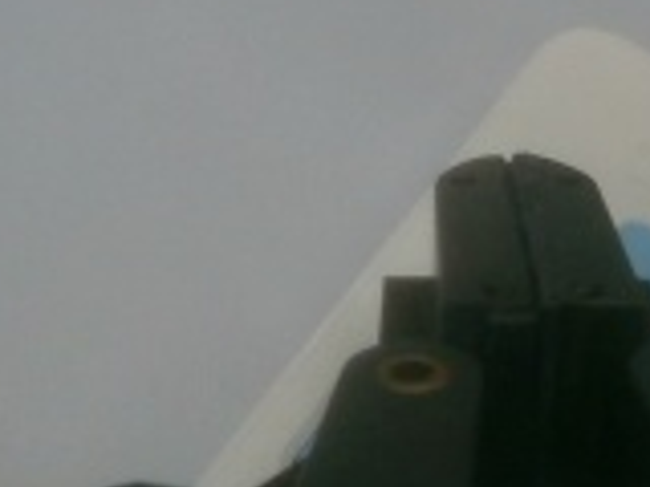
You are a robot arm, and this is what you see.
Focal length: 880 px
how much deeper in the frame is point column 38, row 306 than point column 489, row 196 3.0in.
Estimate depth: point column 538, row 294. 3.2in.
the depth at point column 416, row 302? 3.6in.
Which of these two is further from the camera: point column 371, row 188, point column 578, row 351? Point column 371, row 188.
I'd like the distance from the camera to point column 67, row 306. 7.2in.
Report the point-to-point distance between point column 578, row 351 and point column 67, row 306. 4.9in.
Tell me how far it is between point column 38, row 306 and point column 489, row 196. 4.3in.
